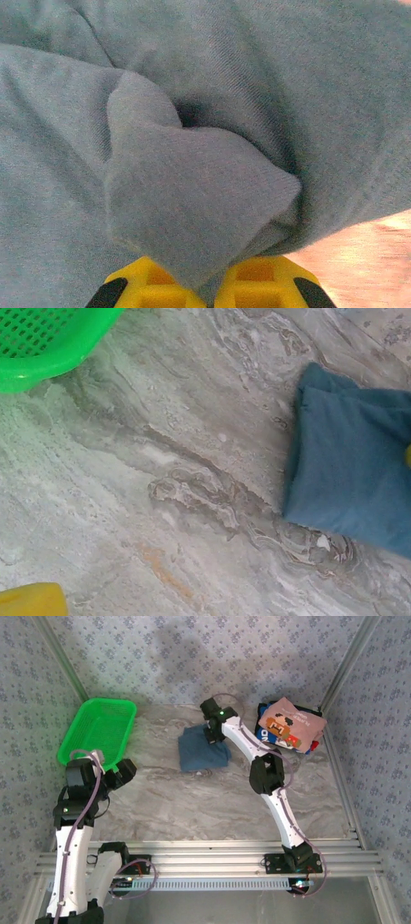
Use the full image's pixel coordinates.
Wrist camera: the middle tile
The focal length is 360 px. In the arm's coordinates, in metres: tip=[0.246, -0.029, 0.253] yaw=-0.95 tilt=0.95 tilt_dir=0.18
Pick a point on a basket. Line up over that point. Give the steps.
Basket: pixel (25, 369)
Going straight down, the gripper lands at: (90, 609)
Error right in the picture ≈ -0.076 m
Error up in the picture ≈ 0.141 m
Picture right, in the arm's axes = (cos(yaw), sin(yaw)) = (cos(-0.95), sin(-0.95)) = (0.582, -0.813)
Picture up, in the arm's axes = (-sin(yaw), cos(yaw)) = (0.813, 0.582)
Move = error right × picture right + error up × picture up = -0.076 × (0.582, -0.813) + 0.141 × (0.813, 0.582) = (0.070, 0.144) m
Target = tip + move = (0.246, -0.029) + (0.070, 0.144) = (0.316, 0.115) m
Length of the move = √(0.070² + 0.144²) = 0.160 m
Lined up before moving (within 0.02 m)? 0.160 ≥ 0.02, so no
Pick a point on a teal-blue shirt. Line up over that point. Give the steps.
Teal-blue shirt: pixel (360, 469)
Going straight down, the gripper lands at: (90, 609)
Error right in the picture ≈ 0.307 m
Error up in the picture ≈ 0.174 m
Picture right, in the arm's axes = (cos(yaw), sin(yaw)) = (cos(-0.95), sin(-0.95)) = (0.582, -0.813)
Picture up, in the arm's axes = (-sin(yaw), cos(yaw)) = (0.813, 0.582)
Move = error right × picture right + error up × picture up = 0.307 × (0.582, -0.813) + 0.174 × (0.813, 0.582) = (0.320, -0.148) m
Target = tip + move = (0.246, -0.029) + (0.320, -0.148) = (0.566, -0.177) m
Length of the move = √(0.320² + (-0.148)²) = 0.353 m
Lined up before moving (within 0.02 m)? 0.353 ≥ 0.02, so no
